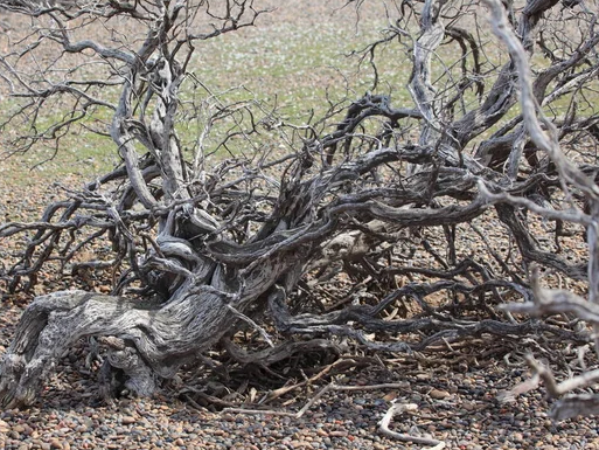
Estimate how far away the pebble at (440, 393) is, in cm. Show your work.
Endpoints: (428, 393), (449, 396)
Actual span ≈ 10.9 cm
Span in pixels = √((449 - 428)² + (396 - 393)²) = 21 px
Focal length ≈ 970 px
Depth = focal length × actual span / span in pixels = 970 × 10.9 / 21 = 503.5 cm
